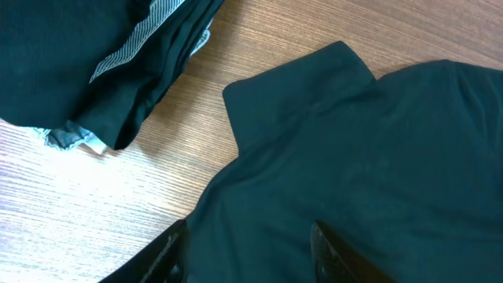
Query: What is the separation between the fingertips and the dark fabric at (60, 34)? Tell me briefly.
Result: Distance is 15.1 cm.
